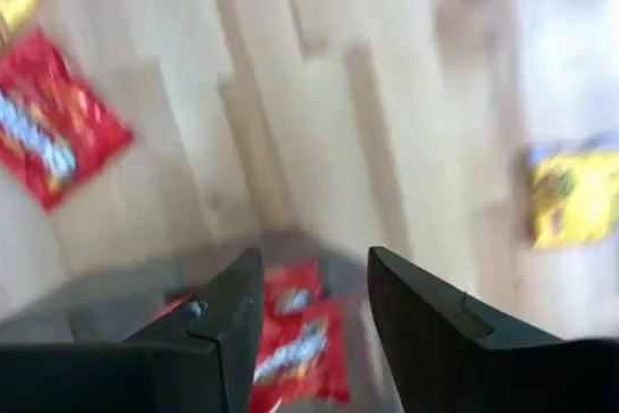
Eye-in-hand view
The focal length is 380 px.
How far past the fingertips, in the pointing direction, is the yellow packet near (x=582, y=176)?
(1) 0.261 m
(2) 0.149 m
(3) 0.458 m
2
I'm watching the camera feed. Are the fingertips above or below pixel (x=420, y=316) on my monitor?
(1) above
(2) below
1
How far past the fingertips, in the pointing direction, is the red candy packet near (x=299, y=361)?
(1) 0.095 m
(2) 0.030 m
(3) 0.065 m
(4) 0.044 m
1
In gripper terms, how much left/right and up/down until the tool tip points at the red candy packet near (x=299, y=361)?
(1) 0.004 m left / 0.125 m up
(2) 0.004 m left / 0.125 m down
2
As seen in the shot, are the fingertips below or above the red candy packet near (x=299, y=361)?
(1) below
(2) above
2
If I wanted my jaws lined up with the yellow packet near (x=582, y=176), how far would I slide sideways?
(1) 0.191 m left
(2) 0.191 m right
2
